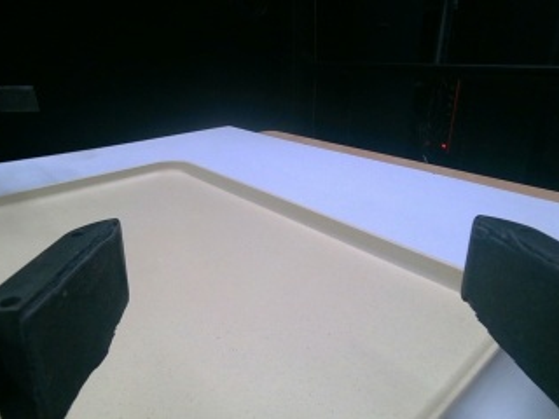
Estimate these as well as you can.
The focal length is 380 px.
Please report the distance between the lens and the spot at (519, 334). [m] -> 0.08 meters
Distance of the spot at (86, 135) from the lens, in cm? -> 108 centimeters
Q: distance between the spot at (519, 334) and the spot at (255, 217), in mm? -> 251 millimeters
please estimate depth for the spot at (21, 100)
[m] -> 0.36 meters
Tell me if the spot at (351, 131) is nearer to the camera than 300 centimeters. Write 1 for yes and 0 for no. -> 1
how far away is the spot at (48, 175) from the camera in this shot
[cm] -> 44 centimeters
